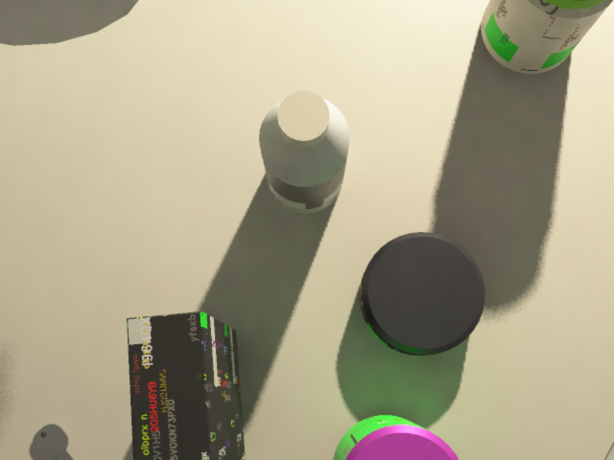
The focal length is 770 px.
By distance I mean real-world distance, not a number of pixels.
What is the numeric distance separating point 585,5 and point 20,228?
0.42m

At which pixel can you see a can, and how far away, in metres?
(422, 294), 0.524 metres

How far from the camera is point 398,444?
1.424 feet

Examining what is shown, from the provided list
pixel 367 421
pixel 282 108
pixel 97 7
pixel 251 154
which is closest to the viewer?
pixel 97 7

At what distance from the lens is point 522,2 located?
1.646ft

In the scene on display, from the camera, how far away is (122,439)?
1.778 ft

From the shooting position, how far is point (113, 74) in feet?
1.94

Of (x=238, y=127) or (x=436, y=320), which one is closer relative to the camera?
(x=436, y=320)

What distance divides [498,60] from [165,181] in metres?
0.27

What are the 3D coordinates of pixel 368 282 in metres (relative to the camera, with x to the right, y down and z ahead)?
(0.042, 0.036, 0.526)

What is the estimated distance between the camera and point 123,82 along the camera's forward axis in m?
0.59

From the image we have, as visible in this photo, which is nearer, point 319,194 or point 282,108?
point 282,108

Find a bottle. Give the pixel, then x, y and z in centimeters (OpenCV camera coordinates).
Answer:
[304,151], at (-0.1, -4.6, 45.6)

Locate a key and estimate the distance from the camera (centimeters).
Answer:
(52,443), 53.9 centimeters

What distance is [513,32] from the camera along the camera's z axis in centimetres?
53.6

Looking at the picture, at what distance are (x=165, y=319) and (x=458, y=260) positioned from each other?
0.755 feet

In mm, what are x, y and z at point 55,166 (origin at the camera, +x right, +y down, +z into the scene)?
(-190, -48, 579)

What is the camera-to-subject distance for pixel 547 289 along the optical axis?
22.03 inches

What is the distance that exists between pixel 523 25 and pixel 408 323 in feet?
0.71

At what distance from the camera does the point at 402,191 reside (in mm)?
574
